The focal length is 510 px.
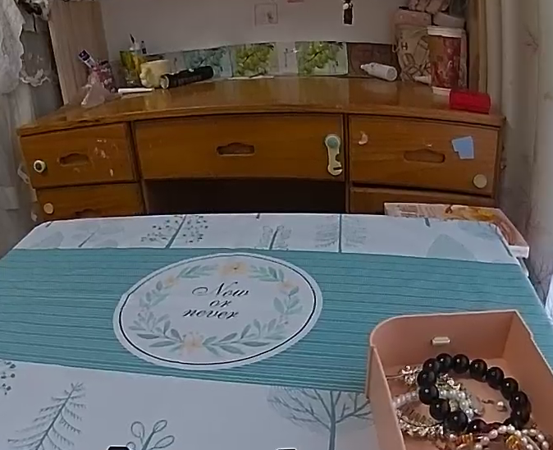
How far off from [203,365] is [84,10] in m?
1.494

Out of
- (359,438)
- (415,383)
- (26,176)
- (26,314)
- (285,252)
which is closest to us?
(359,438)

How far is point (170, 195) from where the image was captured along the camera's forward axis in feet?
4.099

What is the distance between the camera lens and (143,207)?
4.135 ft

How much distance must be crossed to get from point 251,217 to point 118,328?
281 mm

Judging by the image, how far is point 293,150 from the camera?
1132 mm

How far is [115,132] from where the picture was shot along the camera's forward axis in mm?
1192

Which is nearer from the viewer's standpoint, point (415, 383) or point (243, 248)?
point (415, 383)

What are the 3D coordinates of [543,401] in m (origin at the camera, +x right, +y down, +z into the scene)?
(0.199, 0.114, 0.313)

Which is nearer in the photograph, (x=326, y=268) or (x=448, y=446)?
(x=448, y=446)

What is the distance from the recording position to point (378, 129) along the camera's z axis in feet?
3.522

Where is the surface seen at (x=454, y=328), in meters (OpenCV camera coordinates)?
(0.143, 0.076, 0.378)

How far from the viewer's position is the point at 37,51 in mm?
1368

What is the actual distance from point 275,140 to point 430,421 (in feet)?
2.865

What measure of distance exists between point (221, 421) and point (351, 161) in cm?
84.6

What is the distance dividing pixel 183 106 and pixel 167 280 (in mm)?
726

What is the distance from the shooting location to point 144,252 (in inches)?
23.86

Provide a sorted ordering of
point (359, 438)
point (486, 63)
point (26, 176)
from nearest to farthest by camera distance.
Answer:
point (359, 438)
point (486, 63)
point (26, 176)

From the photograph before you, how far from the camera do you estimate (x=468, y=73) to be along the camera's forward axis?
125.9 cm

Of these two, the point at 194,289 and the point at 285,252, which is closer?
the point at 194,289

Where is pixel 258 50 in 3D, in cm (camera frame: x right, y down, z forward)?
(-4.2, -58.0, 159.7)

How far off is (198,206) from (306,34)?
71.5 centimetres

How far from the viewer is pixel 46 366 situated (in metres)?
0.408
